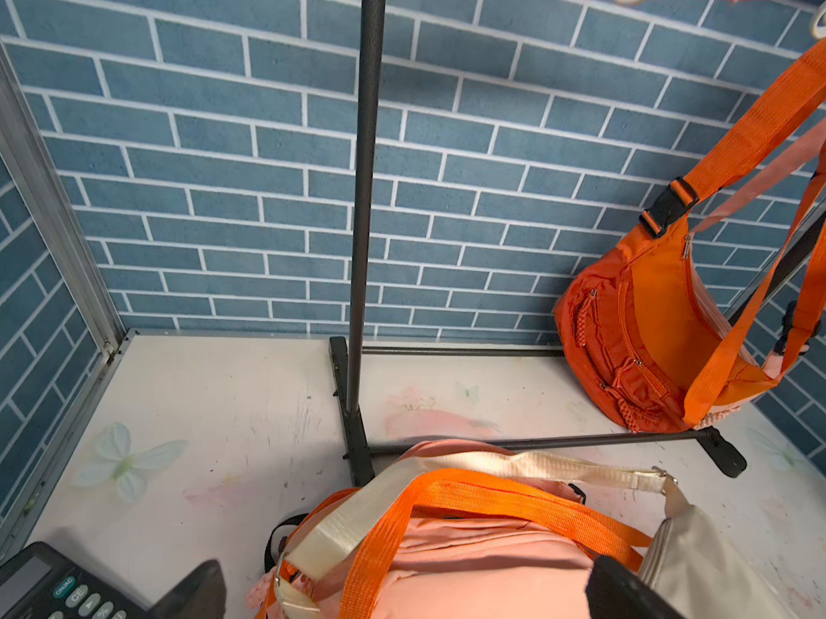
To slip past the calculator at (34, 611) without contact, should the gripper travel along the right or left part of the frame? right
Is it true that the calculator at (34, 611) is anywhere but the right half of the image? yes
